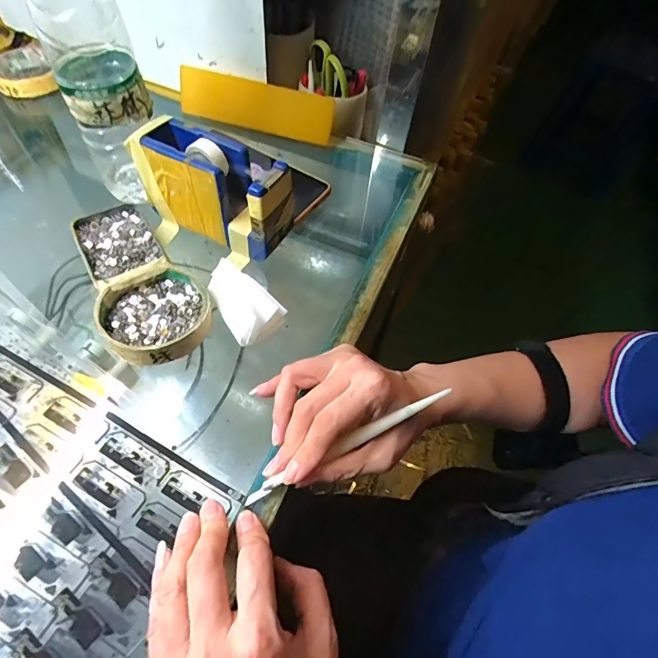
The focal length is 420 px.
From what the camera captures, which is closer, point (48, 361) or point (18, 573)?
point (18, 573)

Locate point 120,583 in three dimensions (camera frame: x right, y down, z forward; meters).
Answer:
(-0.118, 0.144, 0.235)

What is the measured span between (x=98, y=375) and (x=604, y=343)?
16.13 inches

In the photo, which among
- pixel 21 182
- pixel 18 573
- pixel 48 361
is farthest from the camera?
pixel 21 182

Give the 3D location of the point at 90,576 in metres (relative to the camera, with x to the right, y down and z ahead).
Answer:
(-0.135, 0.139, 0.235)

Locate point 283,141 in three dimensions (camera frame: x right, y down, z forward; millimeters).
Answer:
(-57, -232, 514)

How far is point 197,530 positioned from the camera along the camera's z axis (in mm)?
245

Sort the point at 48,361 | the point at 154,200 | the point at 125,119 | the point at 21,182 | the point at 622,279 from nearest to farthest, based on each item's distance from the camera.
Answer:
the point at 48,361 < the point at 125,119 < the point at 154,200 < the point at 21,182 < the point at 622,279

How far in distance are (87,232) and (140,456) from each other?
221 mm

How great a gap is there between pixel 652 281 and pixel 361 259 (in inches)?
59.22

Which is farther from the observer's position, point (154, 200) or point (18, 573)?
point (154, 200)

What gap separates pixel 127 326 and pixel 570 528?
0.323m

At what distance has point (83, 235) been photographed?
37.2 centimetres

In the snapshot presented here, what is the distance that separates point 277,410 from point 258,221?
154 mm

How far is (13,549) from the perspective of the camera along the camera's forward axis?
0.236 m

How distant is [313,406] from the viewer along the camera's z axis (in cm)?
27.0

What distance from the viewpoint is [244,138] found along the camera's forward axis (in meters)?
0.545

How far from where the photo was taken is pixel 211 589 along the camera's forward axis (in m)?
0.208

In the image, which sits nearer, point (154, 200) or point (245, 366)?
point (154, 200)

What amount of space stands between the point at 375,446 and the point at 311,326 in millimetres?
328

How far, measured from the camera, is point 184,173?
13.31 inches

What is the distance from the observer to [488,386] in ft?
1.050

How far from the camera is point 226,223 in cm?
36.2
